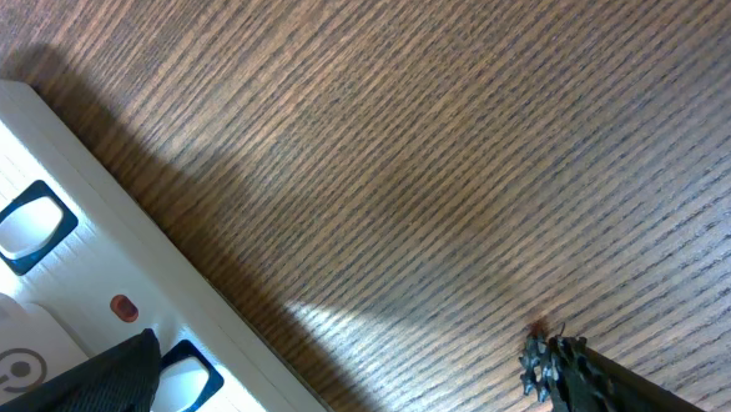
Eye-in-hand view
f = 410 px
Q: camera to the strip located at (96, 254) distance pls
A) 3.3 centimeters
B) 9.8 centimeters
C) 5.7 centimeters
A: B)
Q: what depth is pixel (40, 227) at
A) 9.7 centimeters
B) 20.6 centimeters
A: A)
Q: Distance of pixel (468, 327) from the lens?
A) 10.4 centimeters
B) 6.6 centimeters
C) 16.5 centimeters
A: A)
Q: the depth at pixel (273, 289)?
A) 7.2 centimeters
B) 11.3 centimeters
A: B)
Q: How far would I have to move to get from the strip located at (96, 254) to pixel (273, 289) in a straight line?
A) 8.5 centimeters
B) 4.5 centimeters
C) 2.4 centimeters
D) 16.1 centimeters
A: B)
Q: Is pixel (77, 207) less than 24 centimeters away from where the picture was taken?
A) Yes
B) No
A: A)
Q: Estimate the camera's range to pixel (571, 120).
A) 9.0 centimeters
B) 4.2 centimeters
C) 19.4 centimeters
A: A)
